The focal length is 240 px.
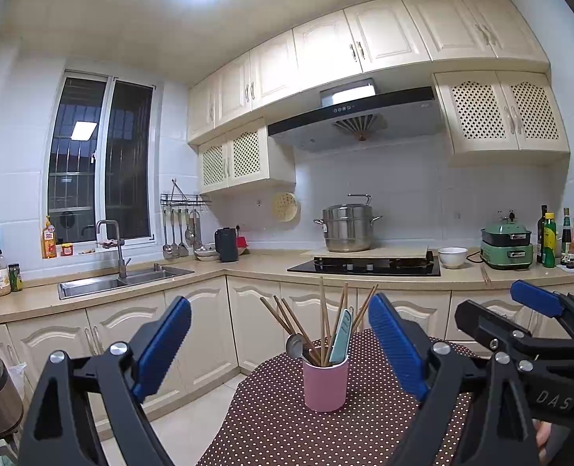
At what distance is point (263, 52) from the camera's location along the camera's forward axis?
1.33m

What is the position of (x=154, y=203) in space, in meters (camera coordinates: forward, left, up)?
(1.664, 1.012, 0.227)

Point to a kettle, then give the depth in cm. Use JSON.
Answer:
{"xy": [226, 245], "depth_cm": 167.1}

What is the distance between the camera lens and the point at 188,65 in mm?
1562

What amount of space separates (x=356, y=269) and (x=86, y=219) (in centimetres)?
172.4

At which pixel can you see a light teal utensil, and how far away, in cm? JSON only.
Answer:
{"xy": [341, 337], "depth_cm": 37.5}

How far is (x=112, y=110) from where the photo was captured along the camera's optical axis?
1.31 metres

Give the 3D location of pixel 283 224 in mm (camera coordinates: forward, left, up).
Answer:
(1803, 28, 63)

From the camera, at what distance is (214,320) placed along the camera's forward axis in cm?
138.3

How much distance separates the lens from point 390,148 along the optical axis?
1.33 metres

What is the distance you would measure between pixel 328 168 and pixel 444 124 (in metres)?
0.81

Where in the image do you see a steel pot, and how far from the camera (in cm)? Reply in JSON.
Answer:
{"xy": [348, 228], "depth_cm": 121.4}

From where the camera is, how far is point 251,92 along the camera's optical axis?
1419 millimetres

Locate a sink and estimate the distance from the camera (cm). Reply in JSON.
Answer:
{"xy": [118, 280], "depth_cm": 114.2}

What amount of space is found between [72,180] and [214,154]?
112.3 centimetres

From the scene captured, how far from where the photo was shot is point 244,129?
1.59 m

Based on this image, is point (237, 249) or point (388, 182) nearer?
point (388, 182)

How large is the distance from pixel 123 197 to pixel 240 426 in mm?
1721

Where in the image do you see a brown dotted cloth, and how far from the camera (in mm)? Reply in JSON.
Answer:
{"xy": [277, 434], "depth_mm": 307}

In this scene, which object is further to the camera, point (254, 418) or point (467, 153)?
point (467, 153)

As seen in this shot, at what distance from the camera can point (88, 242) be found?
3.995 ft

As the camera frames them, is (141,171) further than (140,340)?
Yes

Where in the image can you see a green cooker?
(507,244)
